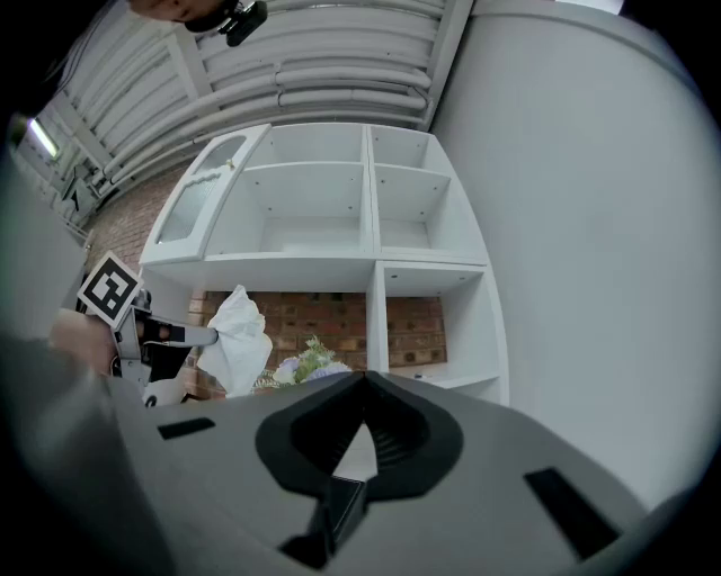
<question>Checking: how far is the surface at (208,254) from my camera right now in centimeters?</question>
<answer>32.3 centimeters</answer>
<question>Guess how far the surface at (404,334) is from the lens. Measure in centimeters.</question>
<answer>59.4 centimeters</answer>
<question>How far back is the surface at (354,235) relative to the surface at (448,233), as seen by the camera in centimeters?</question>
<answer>12.2 centimeters</answer>
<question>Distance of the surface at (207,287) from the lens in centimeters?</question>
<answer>48.3 centimeters</answer>
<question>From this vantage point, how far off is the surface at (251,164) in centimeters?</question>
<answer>44.1 centimeters</answer>
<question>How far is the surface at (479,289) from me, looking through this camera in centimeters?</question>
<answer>37.2 centimeters</answer>
